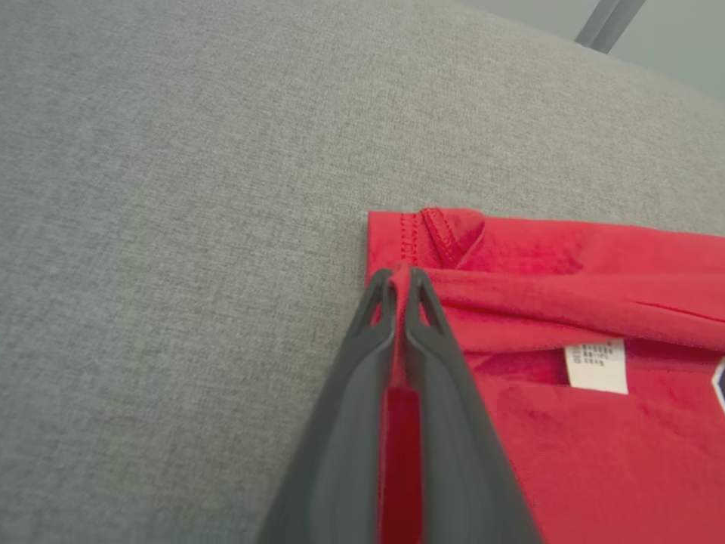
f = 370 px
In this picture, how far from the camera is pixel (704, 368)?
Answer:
13.4 cm.
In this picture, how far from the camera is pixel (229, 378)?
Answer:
11.1 cm.
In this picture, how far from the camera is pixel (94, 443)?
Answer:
10.0 cm.
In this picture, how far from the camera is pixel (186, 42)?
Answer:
17.9 cm.
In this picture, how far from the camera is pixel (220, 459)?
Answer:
10.3 cm.
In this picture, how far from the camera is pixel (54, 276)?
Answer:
11.7 cm.
